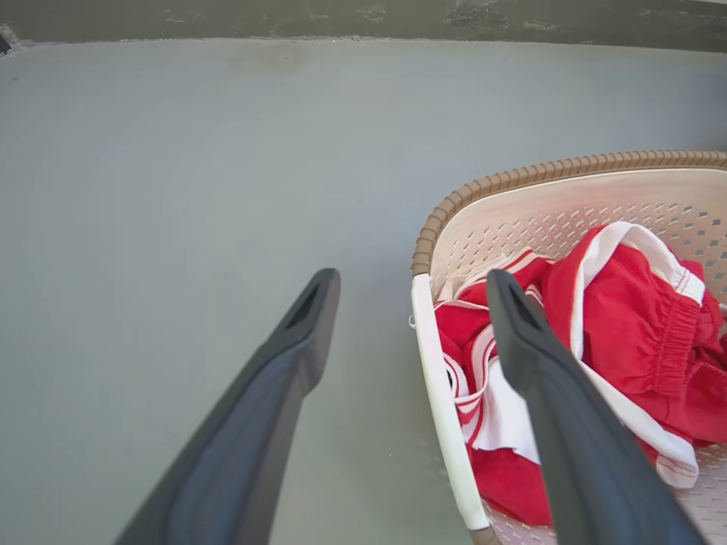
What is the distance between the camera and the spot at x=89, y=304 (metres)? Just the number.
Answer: 0.354
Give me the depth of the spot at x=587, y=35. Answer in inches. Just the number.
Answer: 18.5
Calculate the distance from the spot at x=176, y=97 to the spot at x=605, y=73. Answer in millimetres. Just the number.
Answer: 572
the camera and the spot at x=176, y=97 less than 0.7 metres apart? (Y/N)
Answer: Y
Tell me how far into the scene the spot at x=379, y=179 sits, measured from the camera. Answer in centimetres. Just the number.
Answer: 40.5
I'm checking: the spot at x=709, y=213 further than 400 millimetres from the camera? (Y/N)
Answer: N
